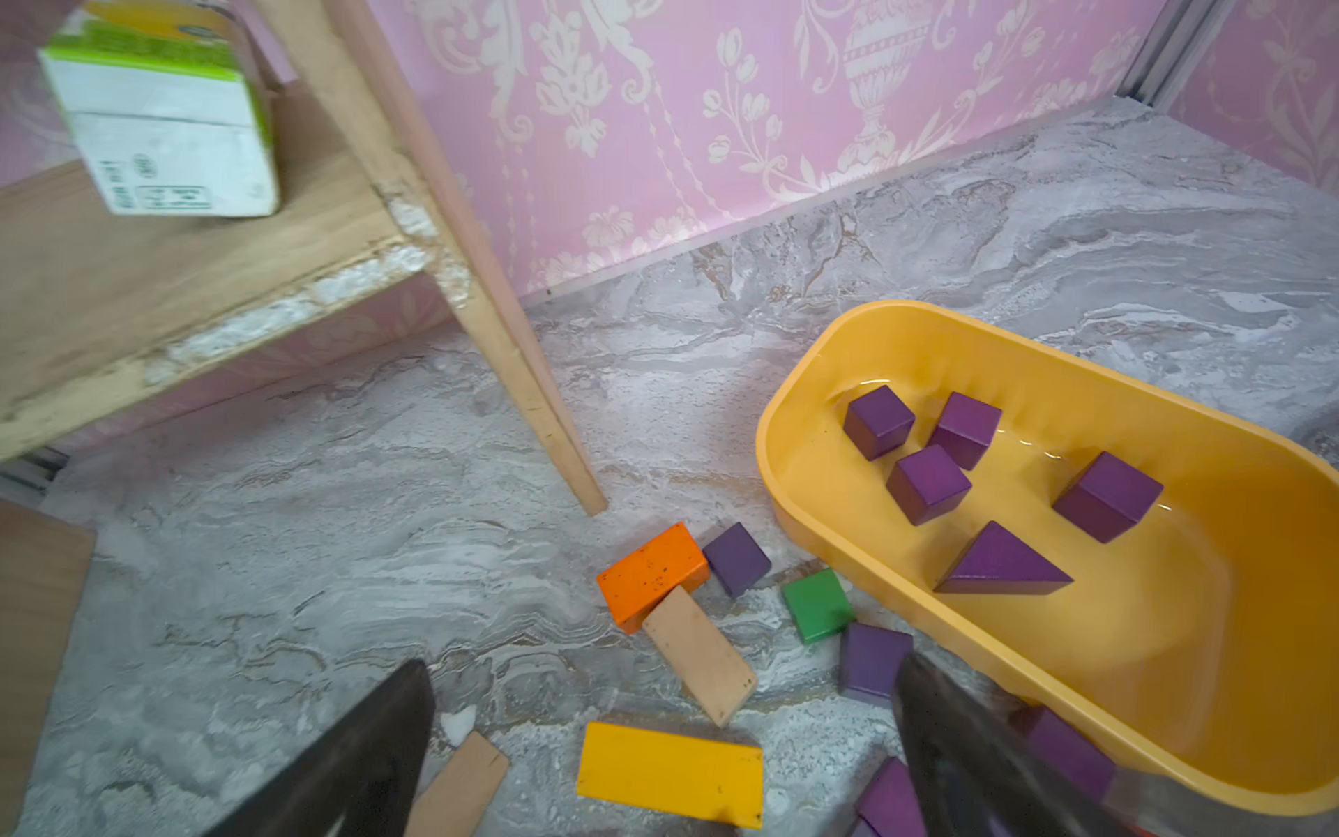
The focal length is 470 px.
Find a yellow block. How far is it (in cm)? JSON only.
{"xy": [671, 772], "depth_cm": 22.8}
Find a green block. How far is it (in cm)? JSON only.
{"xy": [817, 605], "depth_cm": 25.8}
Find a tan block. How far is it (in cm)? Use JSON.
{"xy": [699, 657], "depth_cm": 24.0}
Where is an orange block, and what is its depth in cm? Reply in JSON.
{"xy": [653, 577], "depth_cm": 26.6}
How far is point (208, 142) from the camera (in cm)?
15.2
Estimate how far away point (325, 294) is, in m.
0.153
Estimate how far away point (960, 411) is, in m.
0.288
